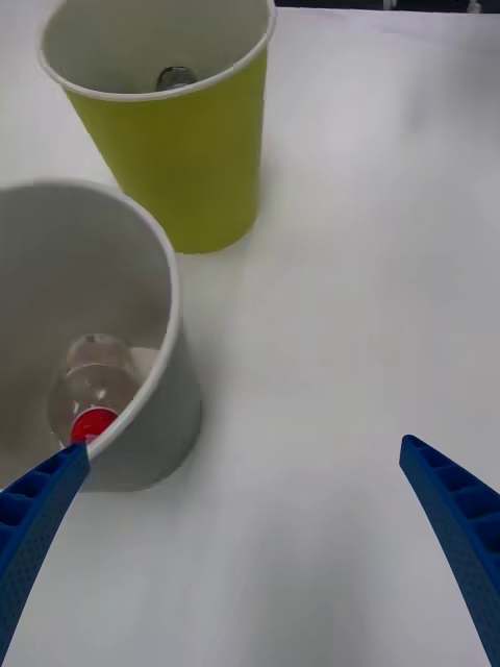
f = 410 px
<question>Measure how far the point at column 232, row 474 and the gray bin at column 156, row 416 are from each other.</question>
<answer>178 millimetres</answer>
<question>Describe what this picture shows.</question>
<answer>Two open round containers, one gray and one yellow-green, stand on a white surface with objects inside them, and two blue gripper fingers reach in from the bottom corners.</answer>
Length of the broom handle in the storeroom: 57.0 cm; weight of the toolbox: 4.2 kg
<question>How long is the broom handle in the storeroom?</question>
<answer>The broom handle is 57.0 cm long.</answer>
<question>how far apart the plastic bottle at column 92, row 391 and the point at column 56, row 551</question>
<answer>157 millimetres</answer>
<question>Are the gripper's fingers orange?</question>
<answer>No, they're blue.</answer>
